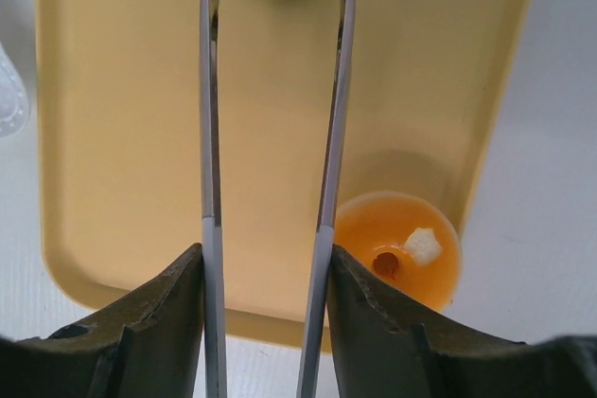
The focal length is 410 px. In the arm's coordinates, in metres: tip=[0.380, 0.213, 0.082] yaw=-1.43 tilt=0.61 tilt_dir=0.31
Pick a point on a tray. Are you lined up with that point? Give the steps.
Tray: at (437, 28)
Spot straight below the gripper: (283, 199)
Error right in the picture ≈ 0.069 m
Error up in the picture ≈ 0.083 m
Picture right, in the arm's axes = (cos(yaw), sin(yaw)) = (cos(-1.43), sin(-1.43)) = (0.140, -0.990)
Picture up, in the arm's axes = (-sin(yaw), cos(yaw)) = (0.990, 0.140)
Move = error right × picture right + error up × picture up = 0.069 × (0.140, -0.990) + 0.083 × (0.990, 0.140) = (0.092, -0.057) m
Goal = tip + move = (0.380, 0.213) + (0.092, -0.057) = (0.472, 0.156) m
Length of the move = √(0.092² + (-0.057)²) = 0.108 m
Lined up (within 0.02 m)? 0.108 ≥ 0.02, so no
